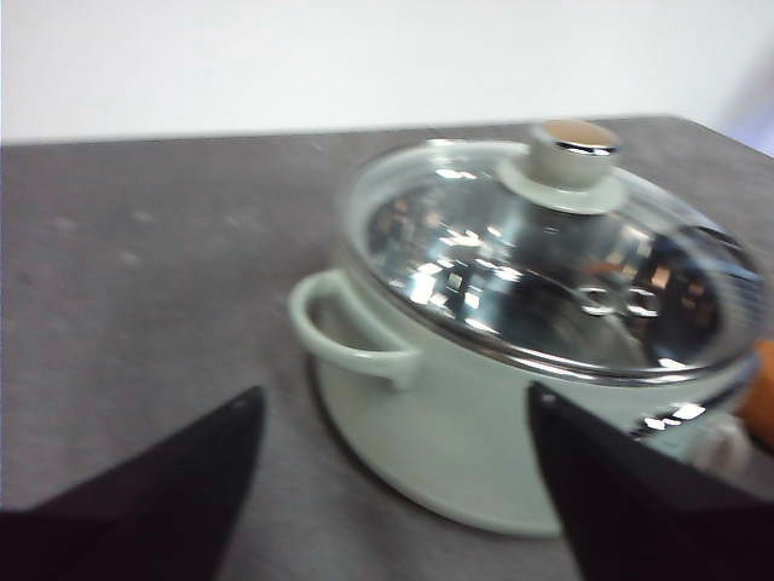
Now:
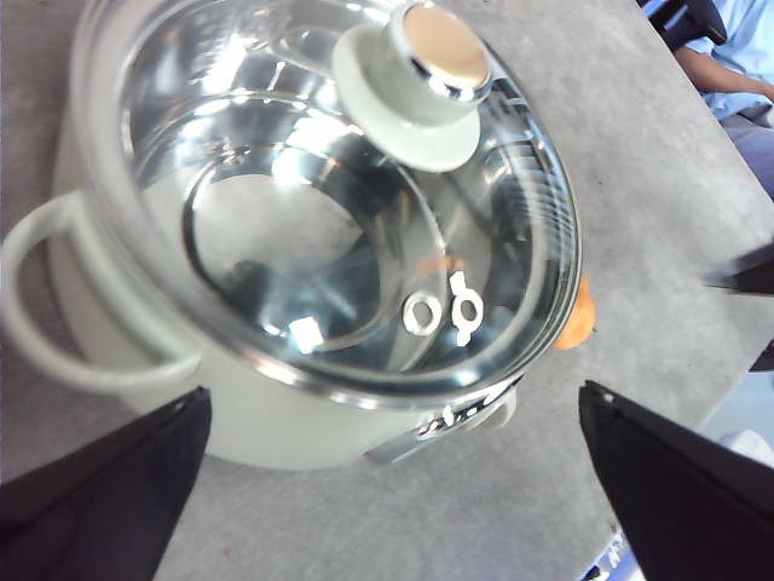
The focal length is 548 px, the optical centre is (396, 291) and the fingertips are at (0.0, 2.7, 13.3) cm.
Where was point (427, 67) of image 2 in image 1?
[566, 143]
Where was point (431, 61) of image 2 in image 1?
[568, 140]
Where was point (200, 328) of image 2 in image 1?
[420, 318]
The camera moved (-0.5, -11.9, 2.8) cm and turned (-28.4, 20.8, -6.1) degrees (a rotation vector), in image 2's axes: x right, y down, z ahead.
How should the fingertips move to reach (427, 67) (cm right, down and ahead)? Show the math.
Same point in image 1: (566, 143)
Lens distortion: small
Corrected for the turn = (566, 143) rotated by (28.4, -20.8, 6.1) degrees = (413, -193)
Parallax in y = -193 − 67 = -260 px
Pixels from centre = -193 − 291 = -484 px
Depth = (focal length × move down − pixels from centre × move ahead) / parallax = (548 × (-11.9) − (-484) × 2.8) / (-260) = (-6521.2 − (-1355.2)) / (-260) = -5166 / (-260) = 19.9 cm
Right of the camera = (x − centre x) × depth / focal length = (427 − 396) × 19.9 / 548 = 1.1 cm
Down from the camera = (y − centre y) × depth / focal length = (67 − 291) × 19.9 / 548 = -8.1 cm
Offset = (right, down, depth) − fingertips = (1.1, -8.1, 19.9) − (0.0, 2.7, 13.3) = (1.1, -10.8, 6.6) cm
Between the fingers? no
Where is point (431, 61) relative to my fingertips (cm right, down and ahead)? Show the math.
Same point in image 1: (568, 140)
Lens distortion: small
Corrected for the turn = (568, 140) rotated by (28.4, -20.8, 6.1) degrees = (416, -197)
Parallax in y = -197 − 61 = -258 px
Pixels from centre = -197 − 291 = -488 px
Depth = (focal length × move down − pixels from centre × move ahead) / parallax = (548 × (-11.9) − (-488) × 2.8) / (-258) = (-6521.2 − (-1366.4)) / (-258) = -5154.8 / (-258) = 20.0 cm
Right of the camera = (x − centre x) × depth / focal length = (431 − 396) × 20.0 / 548 = 1.3 cm
Down from the camera = (y − centre y) × depth / focal length = (61 − 291) × 20.0 / 548 = -8.4 cm
Offset = (right, down, depth) − fingertips = (1.3, -8.4, 20.0) − (0.0, 2.7, 13.3) = (1.3, -11.1, 6.7) cm
Between the fingers? no
